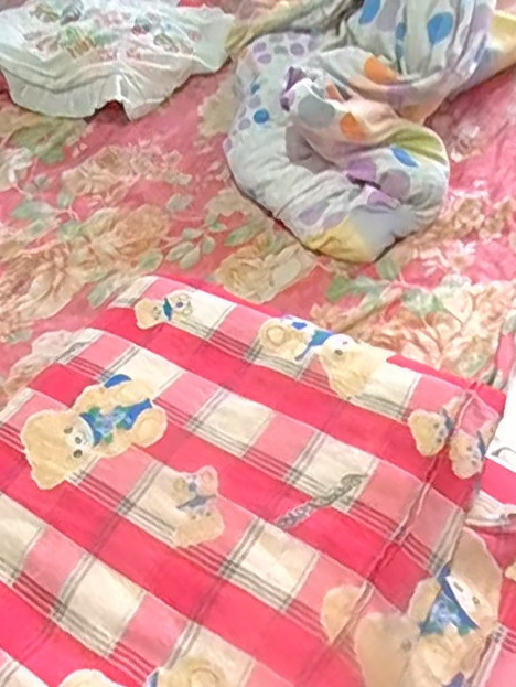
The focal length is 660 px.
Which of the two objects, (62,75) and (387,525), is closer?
(387,525)

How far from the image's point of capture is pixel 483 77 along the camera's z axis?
1.063 metres

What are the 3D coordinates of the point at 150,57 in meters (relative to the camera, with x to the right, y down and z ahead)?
(-0.177, -0.468, 1.088)

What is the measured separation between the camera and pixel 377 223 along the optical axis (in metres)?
0.820

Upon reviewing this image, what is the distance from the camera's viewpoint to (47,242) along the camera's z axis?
2.961 feet

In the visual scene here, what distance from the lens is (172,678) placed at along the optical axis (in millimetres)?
443

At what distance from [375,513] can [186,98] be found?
83.4 centimetres

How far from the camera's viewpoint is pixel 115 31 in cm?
111.2

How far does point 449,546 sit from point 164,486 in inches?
8.59

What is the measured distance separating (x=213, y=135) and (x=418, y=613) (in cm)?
79.6

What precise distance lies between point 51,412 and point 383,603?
12.10 inches

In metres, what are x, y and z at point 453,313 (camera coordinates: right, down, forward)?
(0.219, -0.033, 0.756)

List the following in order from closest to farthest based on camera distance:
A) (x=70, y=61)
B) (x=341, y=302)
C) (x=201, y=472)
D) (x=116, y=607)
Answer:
(x=116, y=607) → (x=201, y=472) → (x=341, y=302) → (x=70, y=61)

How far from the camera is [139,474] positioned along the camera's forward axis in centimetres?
52.5

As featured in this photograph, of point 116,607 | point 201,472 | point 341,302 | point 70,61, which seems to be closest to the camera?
point 116,607

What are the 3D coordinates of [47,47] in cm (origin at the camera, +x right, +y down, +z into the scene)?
(-34.9, -49.1, 109.4)

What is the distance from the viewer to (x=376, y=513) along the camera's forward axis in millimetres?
503

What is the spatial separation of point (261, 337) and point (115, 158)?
0.552 m

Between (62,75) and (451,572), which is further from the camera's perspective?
(62,75)

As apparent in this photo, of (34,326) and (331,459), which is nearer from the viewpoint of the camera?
(331,459)

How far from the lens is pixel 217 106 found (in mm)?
1081

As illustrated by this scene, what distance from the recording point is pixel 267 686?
435 millimetres

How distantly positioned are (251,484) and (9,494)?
194 millimetres
